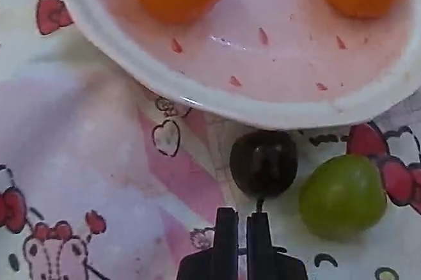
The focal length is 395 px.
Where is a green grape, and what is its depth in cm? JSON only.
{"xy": [342, 197], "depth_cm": 13.1}
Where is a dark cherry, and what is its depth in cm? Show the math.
Pixel: (263, 161)
Edge pixels: (235, 181), (295, 144)
Apparent size = sqrt((295 - 235)**2 + (181 - 144)**2) = 70 px
Physical size ~ 2.6 cm
Depth = focal length * physical size / apparent size = 395 * 2.6 / 70 = 14.7 cm
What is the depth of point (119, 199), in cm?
13.1
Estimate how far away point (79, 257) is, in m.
0.119
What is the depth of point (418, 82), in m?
0.160
